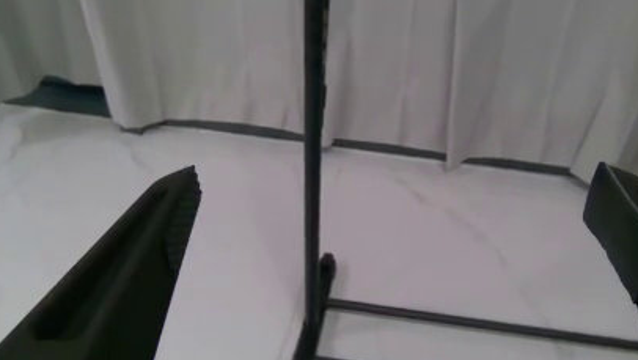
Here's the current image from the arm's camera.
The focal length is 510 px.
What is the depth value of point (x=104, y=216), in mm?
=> 1256 millimeters
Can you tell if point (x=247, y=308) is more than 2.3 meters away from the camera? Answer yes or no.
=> no
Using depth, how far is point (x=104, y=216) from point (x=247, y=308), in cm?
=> 46.6 centimeters
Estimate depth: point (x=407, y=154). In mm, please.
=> 1519 millimeters
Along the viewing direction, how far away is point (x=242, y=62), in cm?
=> 150.2 centimeters
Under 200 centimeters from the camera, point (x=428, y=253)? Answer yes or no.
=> yes
